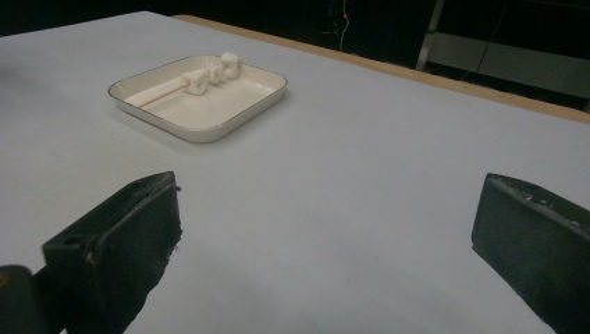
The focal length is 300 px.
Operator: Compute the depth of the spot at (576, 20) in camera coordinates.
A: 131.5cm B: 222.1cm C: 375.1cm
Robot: A
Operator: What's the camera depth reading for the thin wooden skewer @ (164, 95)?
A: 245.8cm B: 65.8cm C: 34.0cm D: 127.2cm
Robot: C
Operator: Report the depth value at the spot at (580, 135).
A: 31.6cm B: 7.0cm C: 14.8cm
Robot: A
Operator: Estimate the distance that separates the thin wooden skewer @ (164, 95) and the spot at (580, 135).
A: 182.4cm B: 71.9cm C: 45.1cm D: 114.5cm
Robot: C
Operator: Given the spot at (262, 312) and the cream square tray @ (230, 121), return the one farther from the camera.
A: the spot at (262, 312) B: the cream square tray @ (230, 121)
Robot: B
